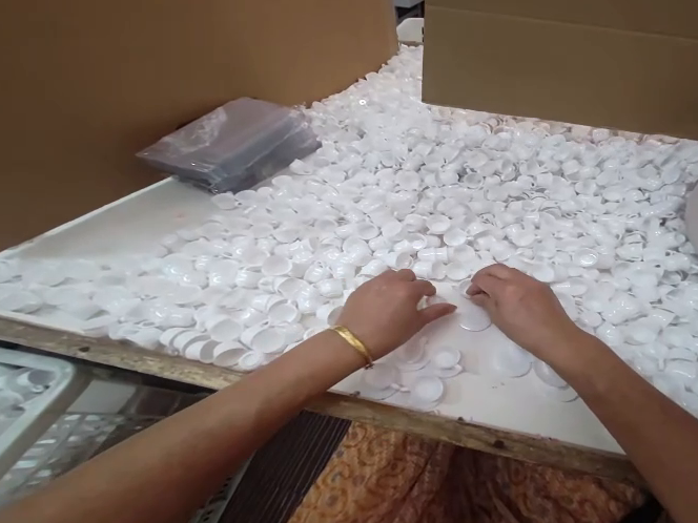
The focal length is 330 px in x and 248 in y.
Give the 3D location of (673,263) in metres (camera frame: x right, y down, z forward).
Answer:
(0.377, 0.005, 0.305)

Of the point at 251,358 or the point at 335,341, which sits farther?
the point at 251,358

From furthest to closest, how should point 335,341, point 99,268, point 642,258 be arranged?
point 99,268, point 642,258, point 335,341

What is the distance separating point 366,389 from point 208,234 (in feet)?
1.095

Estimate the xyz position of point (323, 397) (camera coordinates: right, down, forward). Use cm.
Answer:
(-1.9, 16.2, 32.2)

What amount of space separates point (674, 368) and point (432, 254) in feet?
0.987

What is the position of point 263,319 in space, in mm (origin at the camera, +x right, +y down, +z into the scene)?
(-83, 81, 395)

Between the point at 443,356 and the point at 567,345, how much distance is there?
0.127 meters

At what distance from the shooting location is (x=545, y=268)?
1.115 feet

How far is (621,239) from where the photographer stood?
1.195 feet

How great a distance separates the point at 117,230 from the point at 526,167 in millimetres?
598

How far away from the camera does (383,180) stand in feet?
1.672

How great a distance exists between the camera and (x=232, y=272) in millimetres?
447

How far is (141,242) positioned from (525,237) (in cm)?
50.7

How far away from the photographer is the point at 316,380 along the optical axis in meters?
0.256

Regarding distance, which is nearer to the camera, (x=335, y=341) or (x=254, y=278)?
(x=335, y=341)

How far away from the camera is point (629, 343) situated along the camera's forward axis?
28.5 centimetres

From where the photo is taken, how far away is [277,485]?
2.965 ft

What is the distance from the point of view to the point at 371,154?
53.6cm

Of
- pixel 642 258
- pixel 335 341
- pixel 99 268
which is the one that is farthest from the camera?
pixel 99 268

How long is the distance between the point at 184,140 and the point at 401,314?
0.462 meters

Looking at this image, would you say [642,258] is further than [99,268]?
No

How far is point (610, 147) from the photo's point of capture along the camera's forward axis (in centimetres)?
41.9
